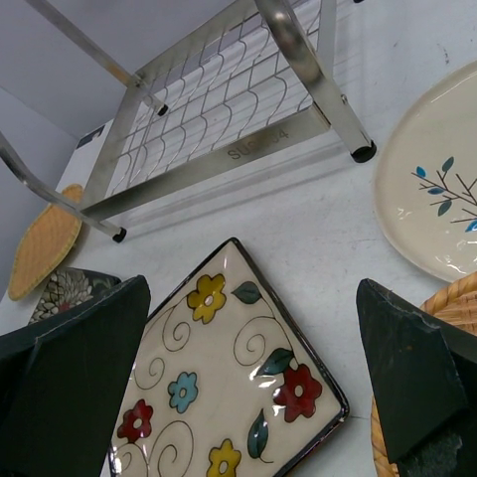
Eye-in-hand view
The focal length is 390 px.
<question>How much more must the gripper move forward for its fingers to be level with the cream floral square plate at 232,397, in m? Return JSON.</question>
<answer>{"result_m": 0.020}</answer>
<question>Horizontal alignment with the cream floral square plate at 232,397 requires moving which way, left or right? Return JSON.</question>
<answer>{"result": "left"}</answer>
